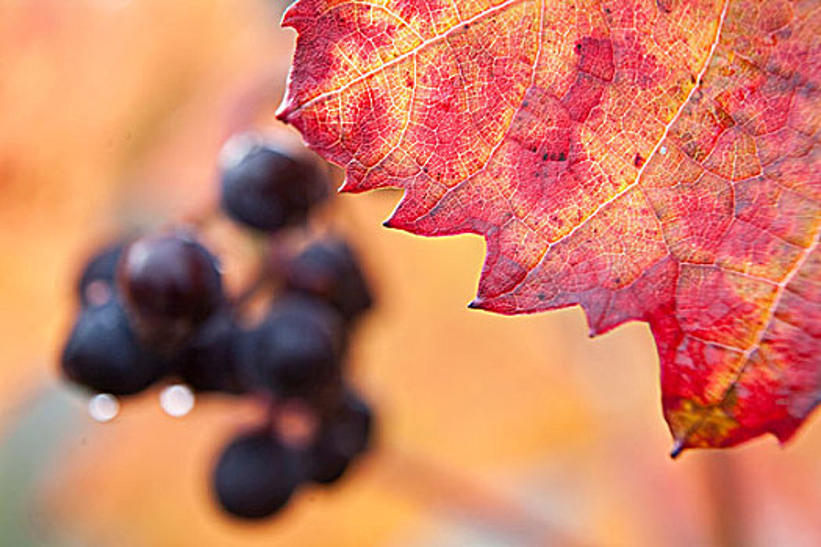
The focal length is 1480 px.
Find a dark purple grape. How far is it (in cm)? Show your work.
Pixel: (169, 285)
Edge pixels: (164, 235), (175, 343)
Size in pixels = √((175 - 164)² + (343 - 235)²) = 109 px
True size ≈ 1.1 cm
Distance = focal length × true size / size in pixels = 1480 × 1.1 / 109 = 14.9 cm
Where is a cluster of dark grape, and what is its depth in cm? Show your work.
Pixel: (225, 349)
Edge pixels: (188, 230), (310, 480)
Size in pixels = √((310 - 188)² + (480 - 230)²) = 278 px
True size ≈ 2.9 cm
Distance = focal length × true size / size in pixels = 1480 × 2.9 / 278 = 15.4 cm
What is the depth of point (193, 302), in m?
0.149
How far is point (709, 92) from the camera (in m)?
0.108
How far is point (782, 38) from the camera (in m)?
0.106
